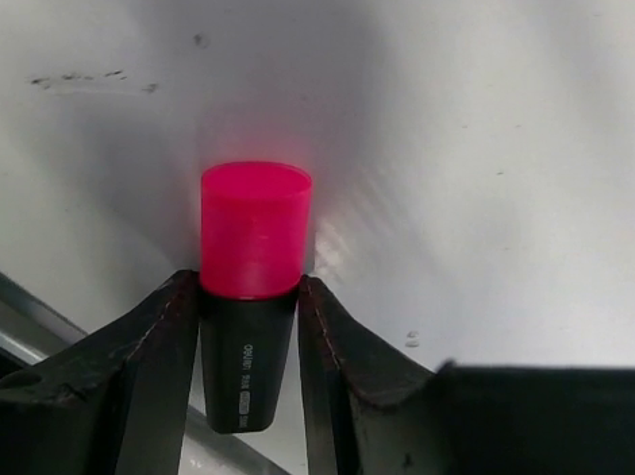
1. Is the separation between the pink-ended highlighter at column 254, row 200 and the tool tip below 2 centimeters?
no
